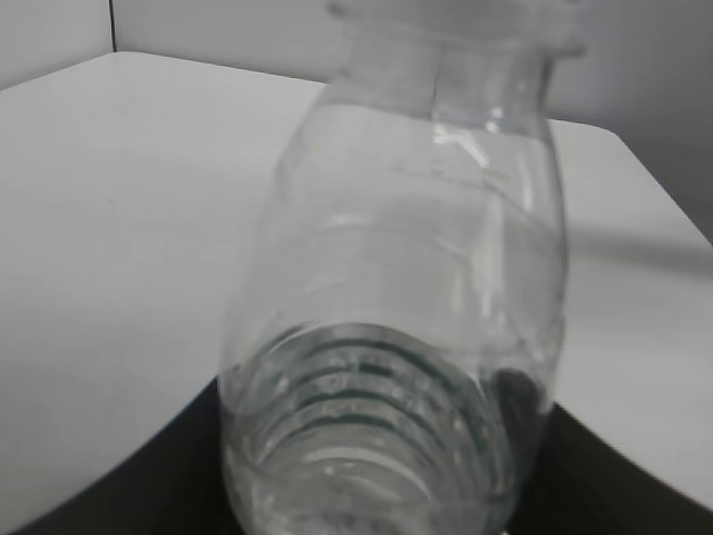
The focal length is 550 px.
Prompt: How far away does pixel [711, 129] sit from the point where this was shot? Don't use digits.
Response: sixty-five centimetres

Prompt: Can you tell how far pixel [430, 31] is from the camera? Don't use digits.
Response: sixty-three centimetres

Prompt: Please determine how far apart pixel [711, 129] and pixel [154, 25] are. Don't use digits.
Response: sixty-nine centimetres

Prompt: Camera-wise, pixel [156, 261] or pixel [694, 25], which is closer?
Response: pixel [156, 261]

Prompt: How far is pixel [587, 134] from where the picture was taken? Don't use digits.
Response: sixty-two centimetres

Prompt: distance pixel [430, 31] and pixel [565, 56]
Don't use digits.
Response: sixteen centimetres

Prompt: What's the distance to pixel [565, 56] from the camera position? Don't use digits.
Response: sixty-three centimetres

